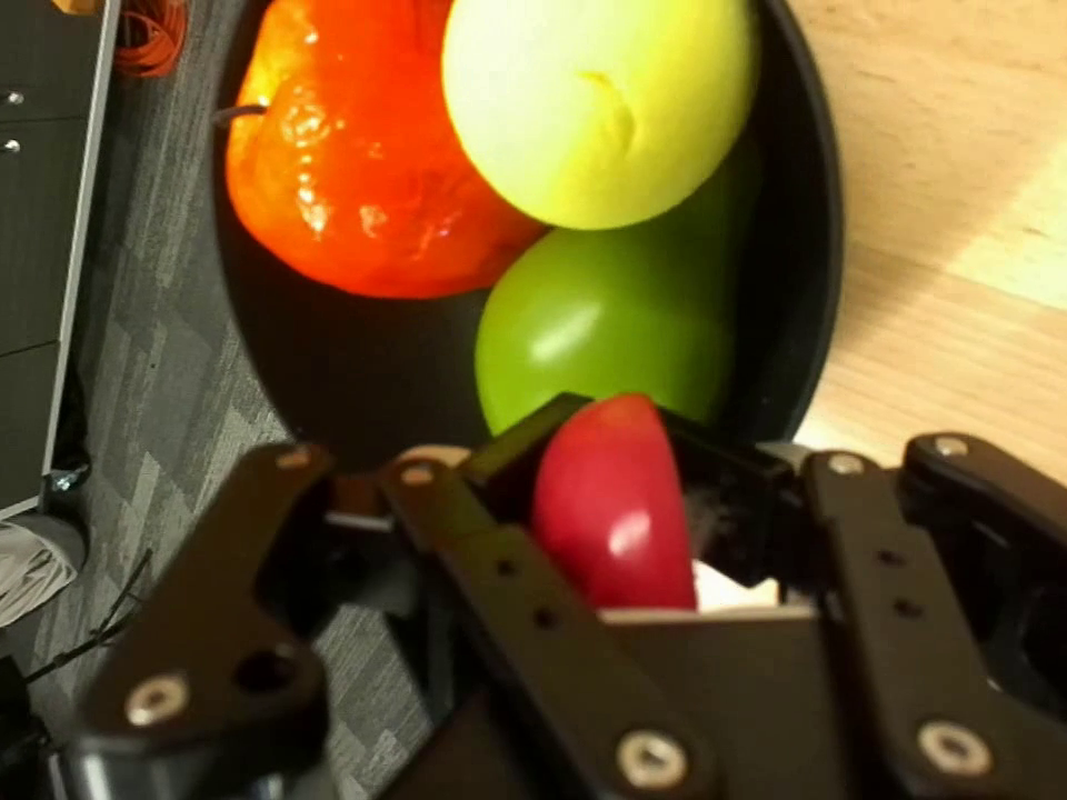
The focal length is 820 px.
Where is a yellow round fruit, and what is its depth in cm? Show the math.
Position in the image: (597, 87)
Edges: (450, 114), (747, 114)
Size in pixels = 747 - 450 = 297 px
Real size ≈ 5.3 cm
Depth = focal length · real size / size in pixels = 820 · 5.3 / 297 = 14.6 cm
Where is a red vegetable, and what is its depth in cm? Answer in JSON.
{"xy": [607, 507], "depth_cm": 11.7}
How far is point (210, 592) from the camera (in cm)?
9.6
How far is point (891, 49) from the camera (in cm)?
18.0
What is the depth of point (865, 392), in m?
0.206
